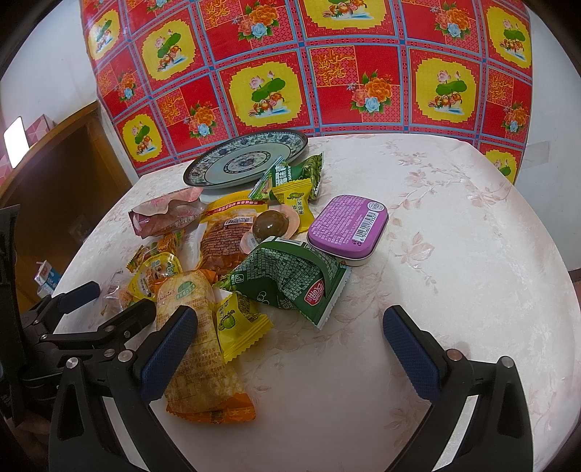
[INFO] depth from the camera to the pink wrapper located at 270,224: 6 inches
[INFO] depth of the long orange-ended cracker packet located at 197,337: 4 inches
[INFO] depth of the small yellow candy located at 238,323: 4 inches
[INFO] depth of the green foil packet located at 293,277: 4 inches
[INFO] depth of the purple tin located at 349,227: 6 inches
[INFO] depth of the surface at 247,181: 9 inches
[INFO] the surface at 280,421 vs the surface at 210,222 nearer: the surface at 280,421
